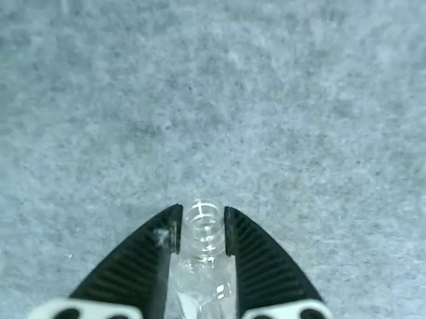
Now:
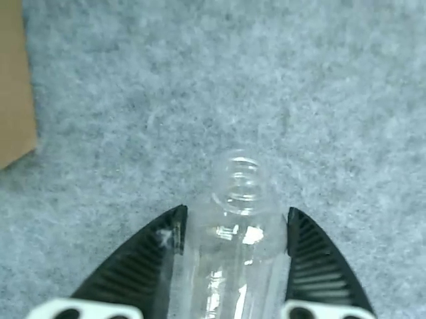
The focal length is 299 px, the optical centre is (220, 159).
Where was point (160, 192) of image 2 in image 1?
[114, 96]
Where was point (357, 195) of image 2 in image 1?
[345, 53]
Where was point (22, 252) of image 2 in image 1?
[17, 181]
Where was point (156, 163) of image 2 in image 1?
[97, 61]
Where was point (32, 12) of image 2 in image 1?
out of view
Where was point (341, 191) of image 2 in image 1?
[323, 51]
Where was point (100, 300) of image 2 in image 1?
on the gripper
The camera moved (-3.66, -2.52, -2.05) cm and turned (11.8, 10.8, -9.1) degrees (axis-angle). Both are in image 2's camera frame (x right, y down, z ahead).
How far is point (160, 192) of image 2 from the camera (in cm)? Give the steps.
Match in image 1: (114, 96)
Lens distortion: small
With the camera's turn undone = (114, 96) rotated by (-11.8, -10.8, 9.1) degrees = (57, 134)
Disparity in x = 57 − 160 = -103 px
Pixels from centre = 57 − 220 = -163 px
Depth = (focal length × move right − pixels from centre × move ahead) / disparity = (299 × (-3.66) − (-163) × (-2.05)) / (-103) = (-1094.34 − 334.15) / (-103) = -1428.49 / (-103) = 13.9 cm
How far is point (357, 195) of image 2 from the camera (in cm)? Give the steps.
Match in image 1: (345, 53)
Lens distortion: small
With the camera's turn undone = (345, 53) rotated by (-11.8, -10.8, 9.1) degrees = (288, 137)
Disparity in x = 288 − 357 = -69 px
Pixels from centre = 288 − 220 = 68 px
Depth = (focal length × move right − pixels from centre × move ahead) / disparity = (299 × (-3.66) − 68 × (-2.05)) / (-69) = (-1094.34 − (-139.4)) / (-69) = -954.94 / (-69) = 13.8 cm
